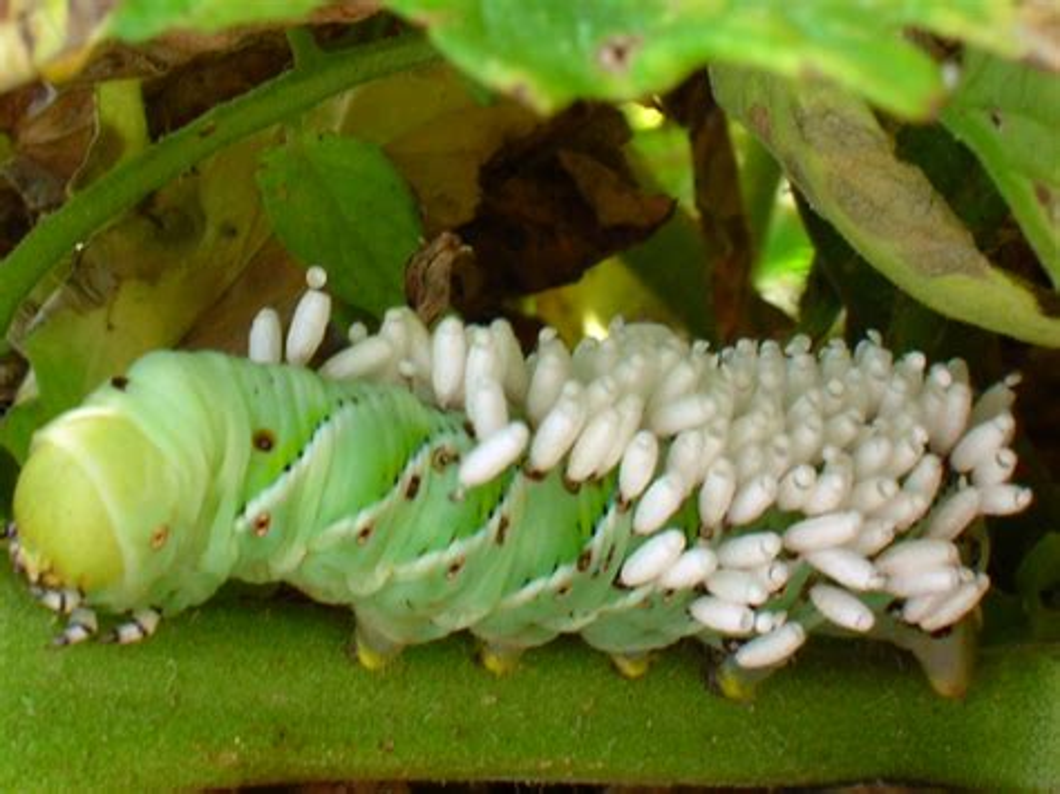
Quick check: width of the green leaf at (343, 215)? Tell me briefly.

About 0.9 cm, judging by the image.

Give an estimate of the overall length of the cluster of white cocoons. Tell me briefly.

Around 4.6 cm long.

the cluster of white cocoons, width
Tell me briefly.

Around 1.6 cm across.

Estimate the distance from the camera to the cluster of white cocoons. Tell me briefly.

17.2 cm, roughly.

